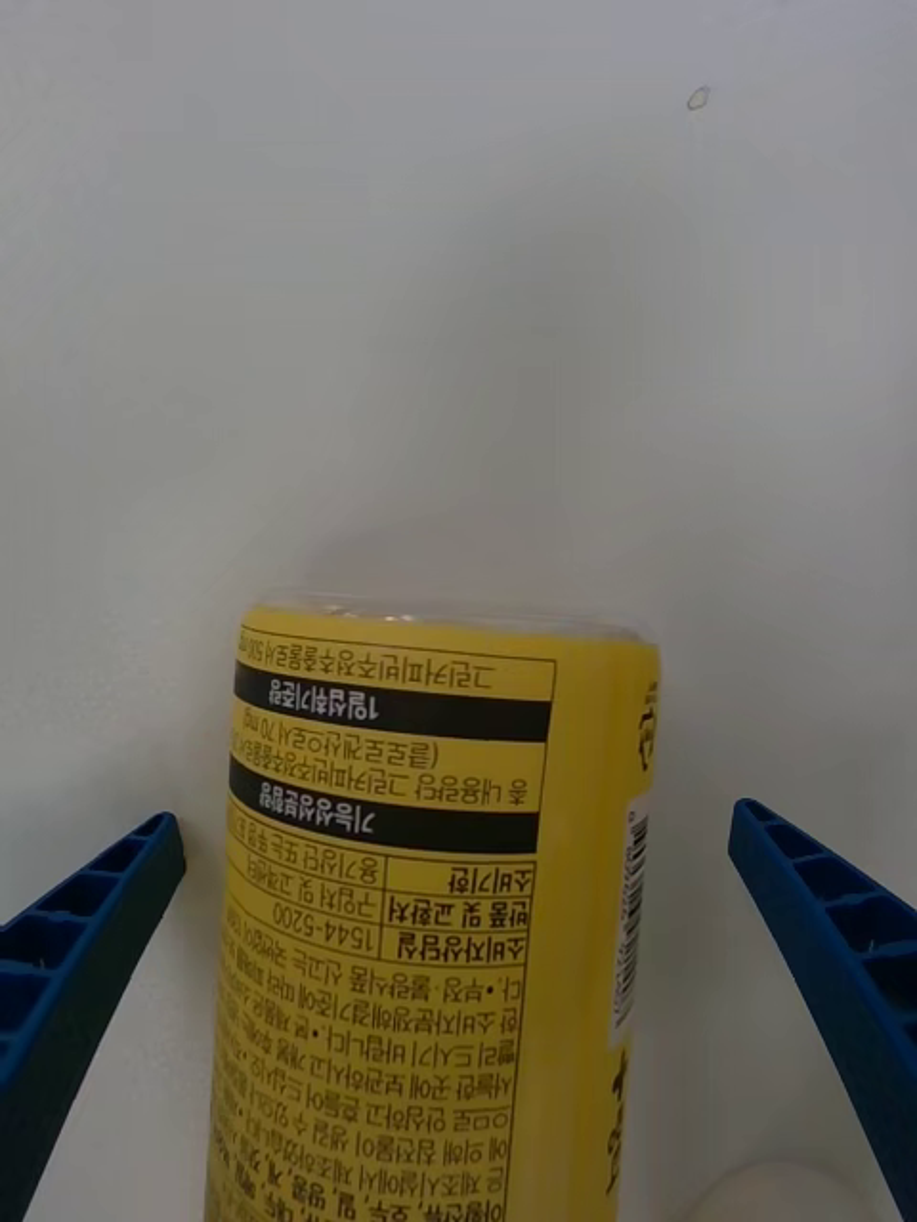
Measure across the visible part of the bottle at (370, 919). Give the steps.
Real size ≈ 5.7 cm
Endpoints: (224, 911), (637, 935)
Size in pixels = √((637 − 224)² + (935 − 911)²) = 414 px
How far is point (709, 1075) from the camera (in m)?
0.16
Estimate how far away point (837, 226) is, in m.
0.17
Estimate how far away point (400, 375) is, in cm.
14.9
